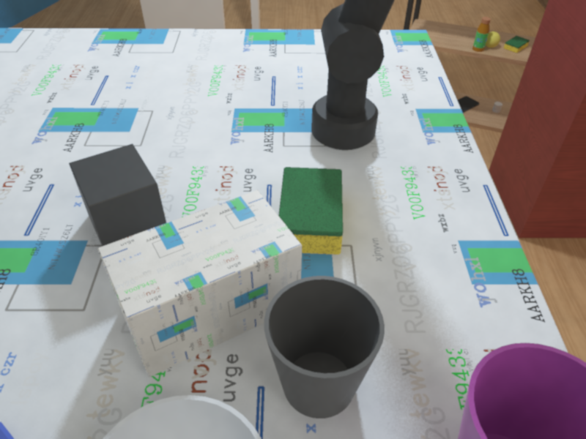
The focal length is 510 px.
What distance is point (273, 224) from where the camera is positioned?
0.389m

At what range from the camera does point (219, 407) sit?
1.084 ft

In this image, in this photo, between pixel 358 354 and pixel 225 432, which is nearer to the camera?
pixel 225 432

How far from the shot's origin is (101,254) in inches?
14.42

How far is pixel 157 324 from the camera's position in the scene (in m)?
0.347

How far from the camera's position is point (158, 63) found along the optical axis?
726 mm

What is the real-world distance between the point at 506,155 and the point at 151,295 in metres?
1.632

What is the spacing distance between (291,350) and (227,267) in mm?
79

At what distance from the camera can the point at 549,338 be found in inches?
16.04

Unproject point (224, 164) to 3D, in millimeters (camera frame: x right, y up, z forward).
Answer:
(-75, 60, 562)

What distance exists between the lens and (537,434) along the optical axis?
1.081 feet

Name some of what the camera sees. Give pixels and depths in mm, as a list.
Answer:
- box (119, 193): 428 mm
- cup (322, 342): 385 mm
- sponge (313, 208): 469 mm

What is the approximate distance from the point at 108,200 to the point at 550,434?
0.363 meters

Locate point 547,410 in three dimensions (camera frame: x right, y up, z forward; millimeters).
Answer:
(158, -119, 317)

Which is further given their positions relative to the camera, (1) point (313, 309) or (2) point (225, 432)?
(1) point (313, 309)

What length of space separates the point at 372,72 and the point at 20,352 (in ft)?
1.328

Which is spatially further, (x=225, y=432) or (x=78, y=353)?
(x=78, y=353)

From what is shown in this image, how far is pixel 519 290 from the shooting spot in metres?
0.442
